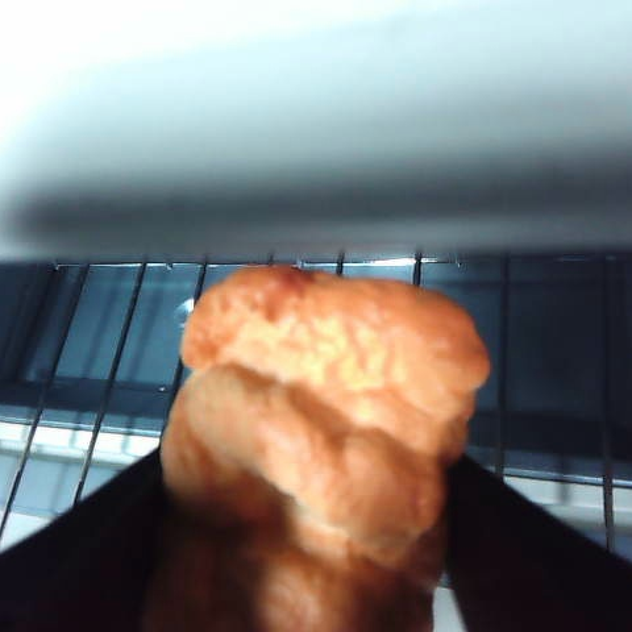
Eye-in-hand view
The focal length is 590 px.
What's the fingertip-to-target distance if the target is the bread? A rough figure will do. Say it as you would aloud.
Four centimetres.
